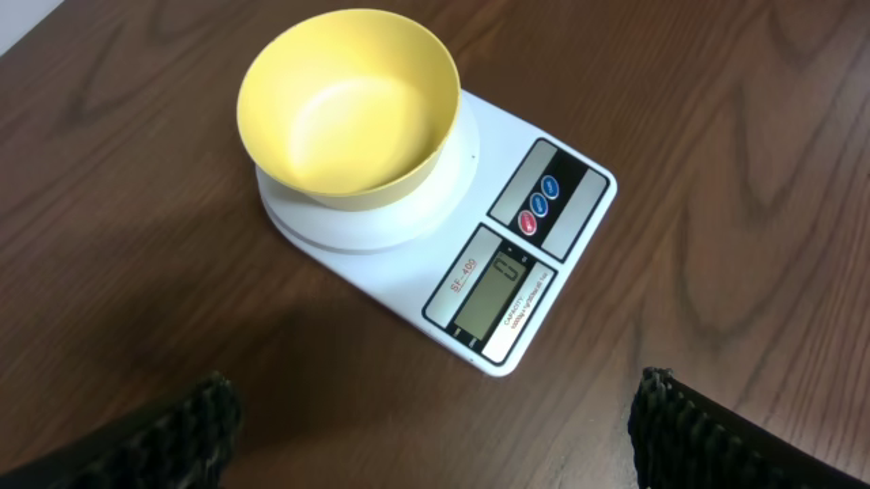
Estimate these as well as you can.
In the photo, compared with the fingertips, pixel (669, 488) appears lower.
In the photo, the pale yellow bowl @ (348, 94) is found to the left of the gripper.
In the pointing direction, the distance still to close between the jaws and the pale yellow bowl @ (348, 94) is 22.0 centimeters.
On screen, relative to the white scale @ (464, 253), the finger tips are lower.
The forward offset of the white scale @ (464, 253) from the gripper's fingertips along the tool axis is 16.4 centimeters.
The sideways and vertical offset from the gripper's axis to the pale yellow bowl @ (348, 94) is 5.6 centimeters left and 3.5 centimeters up.
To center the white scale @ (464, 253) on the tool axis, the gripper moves 1.6 centimeters right and 4.8 centimeters down.
